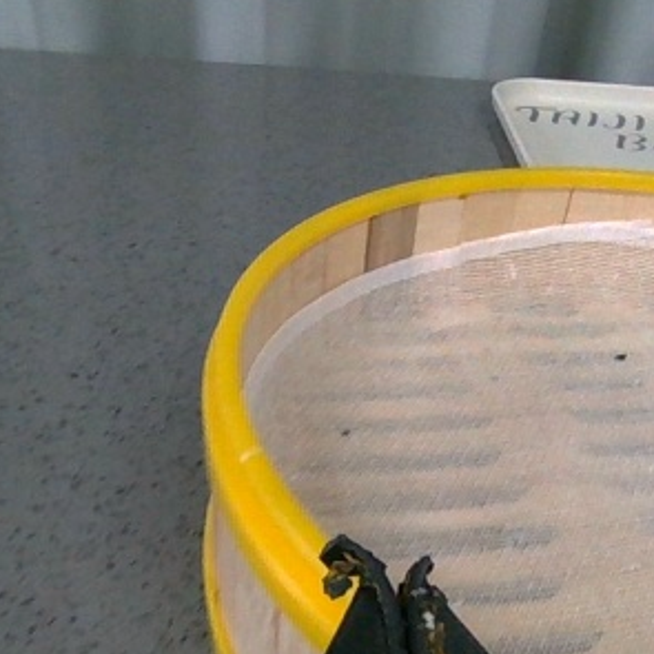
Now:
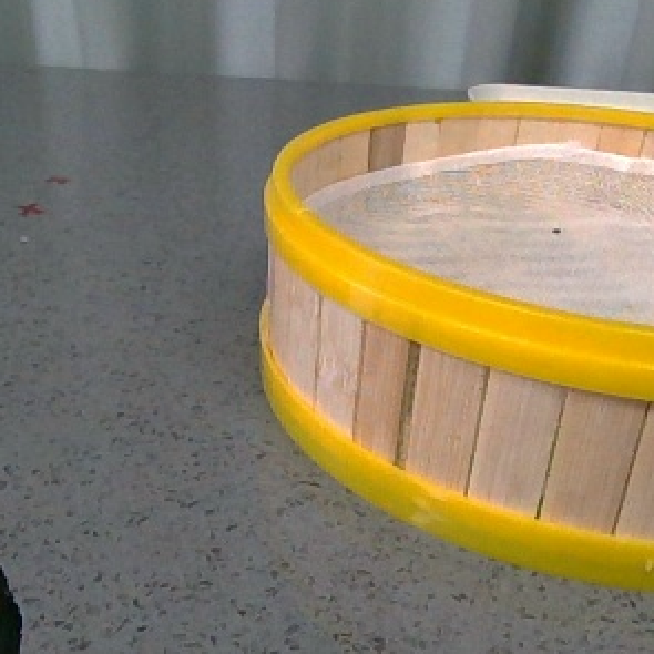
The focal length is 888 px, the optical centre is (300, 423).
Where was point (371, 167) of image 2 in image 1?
[369, 265]
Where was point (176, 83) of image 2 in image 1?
[149, 70]
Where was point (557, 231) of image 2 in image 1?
[622, 357]
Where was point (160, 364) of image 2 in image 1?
[64, 580]
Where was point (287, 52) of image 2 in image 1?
[279, 34]
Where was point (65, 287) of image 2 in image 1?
out of view
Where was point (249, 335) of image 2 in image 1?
[196, 517]
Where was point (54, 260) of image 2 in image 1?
out of view
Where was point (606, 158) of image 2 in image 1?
out of view
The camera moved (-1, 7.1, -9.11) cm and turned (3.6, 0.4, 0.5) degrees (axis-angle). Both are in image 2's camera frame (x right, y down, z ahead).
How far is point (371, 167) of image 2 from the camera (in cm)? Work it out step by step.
In image 1: (369, 265)
Lens distortion: small
Corrected for the turn = (369, 265) rotated by (-3.6, -0.4, -0.5) degrees = (361, 322)
Disparity in y = 322 - 167 = 155 px
Pixels from centre = 322 - 423 = -101 px
Depth = (focal length * move down - pixels from centre * move ahead) / disparity = (888 * 7.1 - (-101) * (-9.11)) / 155 = (6304.8 - 920.11) / 155 = 5384.69 / 155 = 34.7 cm
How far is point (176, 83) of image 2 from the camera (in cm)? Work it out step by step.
In image 1: (149, 70)
Lens distortion: small
Corrected for the turn = (149, 70) rotated by (-3.6, -0.4, -0.5) degrees = (143, 134)
Disparity in y = 134 - 83 = 51 px
Pixels from centre = 134 - 423 = -289 px
Depth = (focal length * move down - pixels from centre * move ahead) / disparity = (888 * 7.1 - (-289) * (-9.11)) / 51 = (6304.8 - 2632.79) / 51 = 3672.01 / 51 = 72.0 cm
